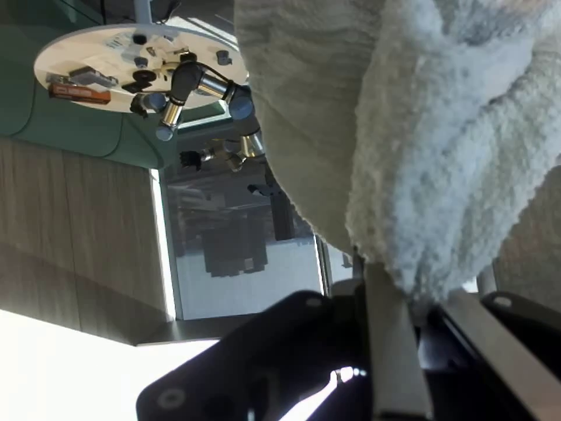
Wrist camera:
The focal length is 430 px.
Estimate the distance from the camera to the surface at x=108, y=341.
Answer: Close to 3.16m.
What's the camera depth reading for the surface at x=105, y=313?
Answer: Maybe 3.18m.
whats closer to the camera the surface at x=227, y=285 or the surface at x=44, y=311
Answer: The surface at x=44, y=311 is nearer.
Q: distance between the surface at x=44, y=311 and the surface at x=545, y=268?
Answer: About 2.82m apart.
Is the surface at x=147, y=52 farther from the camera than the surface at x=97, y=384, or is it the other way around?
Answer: The more distant is the surface at x=97, y=384.
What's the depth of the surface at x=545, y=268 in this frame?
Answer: Depth: 1.99m.
